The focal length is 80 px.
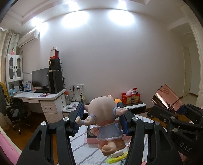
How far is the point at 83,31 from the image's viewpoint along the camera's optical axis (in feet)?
4.259

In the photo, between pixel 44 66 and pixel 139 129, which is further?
pixel 44 66

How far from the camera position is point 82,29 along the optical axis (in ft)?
4.220

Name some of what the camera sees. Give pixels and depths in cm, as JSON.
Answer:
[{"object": "doll", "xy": [105, 114], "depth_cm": 8.2}, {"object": "monitor", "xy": [39, 78], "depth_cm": 122.9}, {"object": "striped bedsheet", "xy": [81, 142], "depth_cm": 29.3}, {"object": "desk", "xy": [36, 95], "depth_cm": 102.0}]

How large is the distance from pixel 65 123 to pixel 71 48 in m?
1.551

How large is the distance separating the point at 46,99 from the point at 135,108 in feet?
4.609

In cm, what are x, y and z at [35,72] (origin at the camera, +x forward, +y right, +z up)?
(121.6, -134.4, 23.9)

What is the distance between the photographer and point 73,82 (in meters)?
1.444

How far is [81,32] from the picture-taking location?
1299 mm

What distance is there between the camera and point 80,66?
1.405 metres

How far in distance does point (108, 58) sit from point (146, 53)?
2.878 ft

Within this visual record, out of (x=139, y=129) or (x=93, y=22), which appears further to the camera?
(x=93, y=22)

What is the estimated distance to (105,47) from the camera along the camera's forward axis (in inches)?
53.94

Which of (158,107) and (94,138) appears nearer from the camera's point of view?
(158,107)

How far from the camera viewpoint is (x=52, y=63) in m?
1.096

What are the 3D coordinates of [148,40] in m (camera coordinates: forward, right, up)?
(1.365, 1.165, 1.018)

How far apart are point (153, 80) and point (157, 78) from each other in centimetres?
14.6

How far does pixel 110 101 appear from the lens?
94 millimetres
